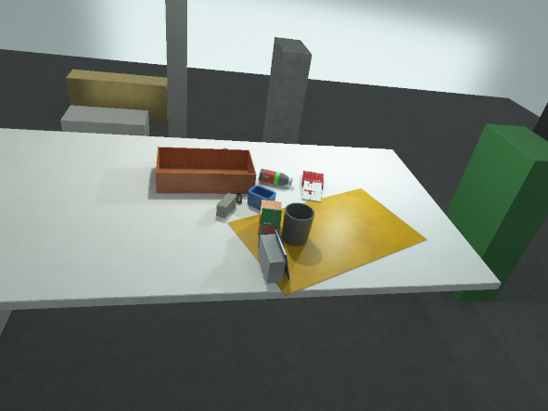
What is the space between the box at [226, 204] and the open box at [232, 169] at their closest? 5.5 cm
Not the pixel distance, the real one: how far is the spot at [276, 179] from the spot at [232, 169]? 18.1 cm
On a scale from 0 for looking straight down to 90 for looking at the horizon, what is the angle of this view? 56°
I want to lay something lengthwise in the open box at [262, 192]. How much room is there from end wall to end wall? 6.6 cm
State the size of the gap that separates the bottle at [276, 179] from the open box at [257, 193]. 8.8 cm
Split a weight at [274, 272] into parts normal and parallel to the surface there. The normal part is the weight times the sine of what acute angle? 0°
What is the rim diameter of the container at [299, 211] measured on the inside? 7.8 cm
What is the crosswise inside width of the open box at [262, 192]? 4.3 cm
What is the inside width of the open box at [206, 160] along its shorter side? 16.3 cm
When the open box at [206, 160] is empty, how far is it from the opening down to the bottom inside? 7.3 cm
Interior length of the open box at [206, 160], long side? 30.5 cm
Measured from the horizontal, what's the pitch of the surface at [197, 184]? 90°
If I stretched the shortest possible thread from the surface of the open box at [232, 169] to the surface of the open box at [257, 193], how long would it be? 2.1 cm
